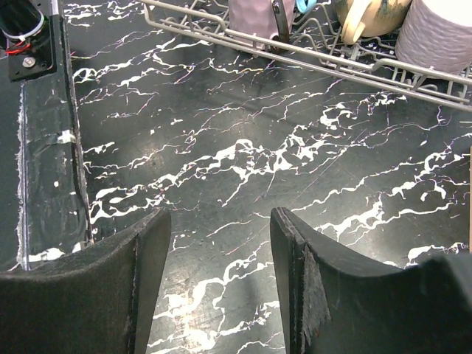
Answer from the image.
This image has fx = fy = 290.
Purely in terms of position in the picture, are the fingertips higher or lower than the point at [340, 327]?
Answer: higher
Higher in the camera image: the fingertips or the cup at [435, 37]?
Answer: the cup at [435, 37]
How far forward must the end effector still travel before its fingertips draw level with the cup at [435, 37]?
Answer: around 23.7 cm
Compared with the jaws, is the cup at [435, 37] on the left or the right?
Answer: right
